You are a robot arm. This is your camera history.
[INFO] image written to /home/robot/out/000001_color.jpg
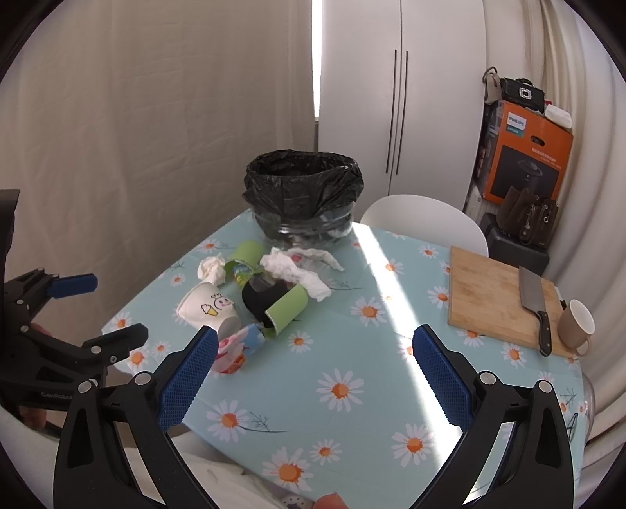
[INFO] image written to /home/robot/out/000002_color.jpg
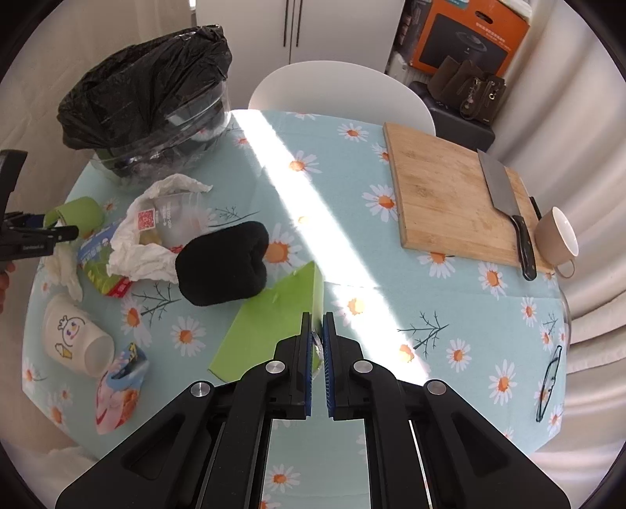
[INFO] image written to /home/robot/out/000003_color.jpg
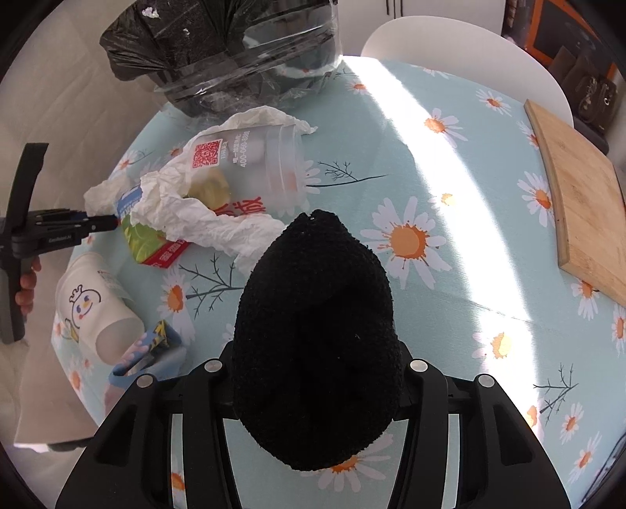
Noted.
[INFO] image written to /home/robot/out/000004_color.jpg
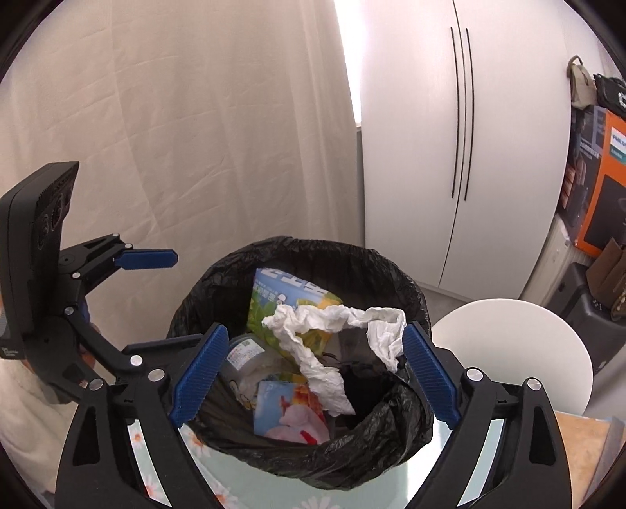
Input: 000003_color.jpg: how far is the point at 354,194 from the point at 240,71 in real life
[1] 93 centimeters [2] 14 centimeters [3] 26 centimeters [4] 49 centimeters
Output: 2
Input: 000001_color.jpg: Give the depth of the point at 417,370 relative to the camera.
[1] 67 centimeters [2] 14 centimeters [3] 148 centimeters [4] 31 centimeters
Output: 4
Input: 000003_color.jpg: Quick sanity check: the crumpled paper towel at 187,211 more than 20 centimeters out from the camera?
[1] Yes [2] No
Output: 2
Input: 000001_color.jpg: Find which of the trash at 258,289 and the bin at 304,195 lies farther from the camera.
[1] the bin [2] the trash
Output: 1
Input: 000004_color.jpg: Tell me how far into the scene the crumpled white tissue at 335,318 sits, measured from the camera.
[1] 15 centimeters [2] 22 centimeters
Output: 2
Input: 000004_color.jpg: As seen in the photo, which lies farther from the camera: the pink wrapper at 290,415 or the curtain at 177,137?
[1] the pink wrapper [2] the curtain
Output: 2
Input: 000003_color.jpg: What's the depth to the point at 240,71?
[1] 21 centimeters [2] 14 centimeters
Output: 2
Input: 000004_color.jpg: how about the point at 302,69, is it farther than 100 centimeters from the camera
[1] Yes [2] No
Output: 2
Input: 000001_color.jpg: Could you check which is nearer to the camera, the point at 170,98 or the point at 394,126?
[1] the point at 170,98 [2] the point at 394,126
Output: 1
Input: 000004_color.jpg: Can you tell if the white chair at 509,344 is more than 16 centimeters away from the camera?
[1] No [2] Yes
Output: 2
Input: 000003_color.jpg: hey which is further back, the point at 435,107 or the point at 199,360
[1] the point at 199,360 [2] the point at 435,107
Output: 2
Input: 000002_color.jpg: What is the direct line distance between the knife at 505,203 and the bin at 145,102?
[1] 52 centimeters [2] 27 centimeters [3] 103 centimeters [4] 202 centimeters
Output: 1
